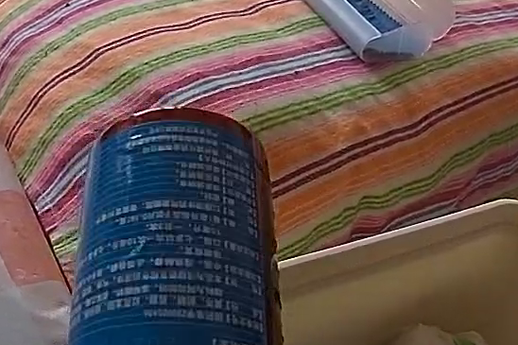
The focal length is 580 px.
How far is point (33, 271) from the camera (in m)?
0.217
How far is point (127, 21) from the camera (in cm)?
34.7
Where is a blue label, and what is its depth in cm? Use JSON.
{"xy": [171, 272], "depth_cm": 10.0}
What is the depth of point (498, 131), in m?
0.338
